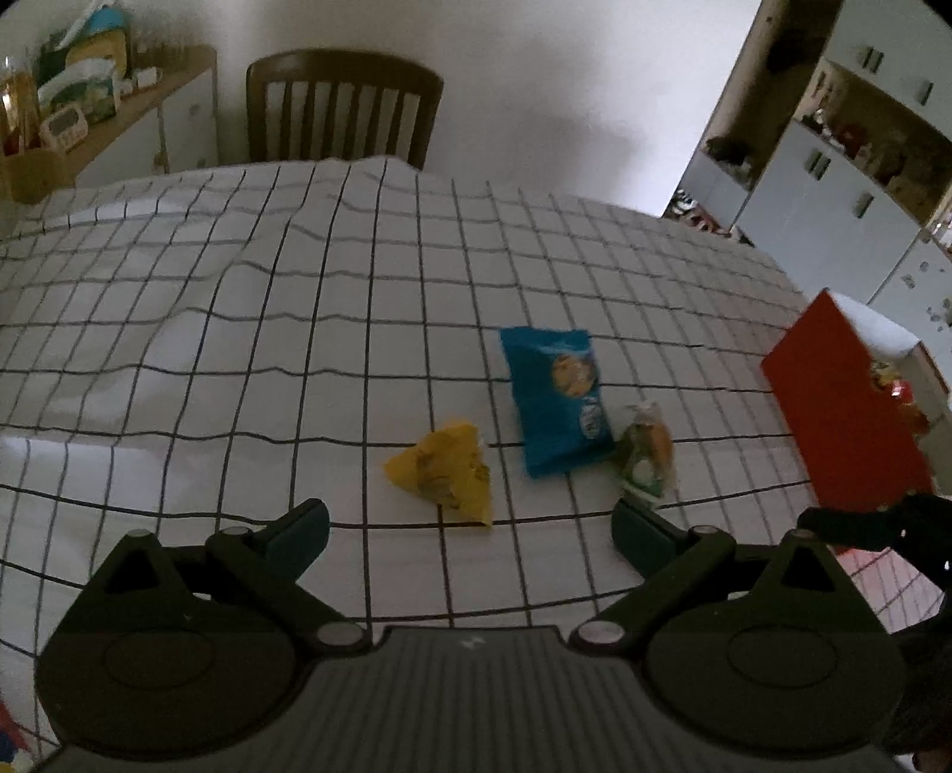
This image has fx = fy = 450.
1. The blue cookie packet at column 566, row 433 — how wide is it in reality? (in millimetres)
48 mm.
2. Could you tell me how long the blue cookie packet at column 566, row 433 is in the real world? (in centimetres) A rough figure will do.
8 cm.
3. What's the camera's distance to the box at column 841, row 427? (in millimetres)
269 mm.
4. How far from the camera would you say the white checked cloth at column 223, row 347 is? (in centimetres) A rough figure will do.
25 cm.
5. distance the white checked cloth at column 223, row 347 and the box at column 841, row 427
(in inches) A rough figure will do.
18 in.
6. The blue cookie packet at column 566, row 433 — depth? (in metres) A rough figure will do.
0.24 m.
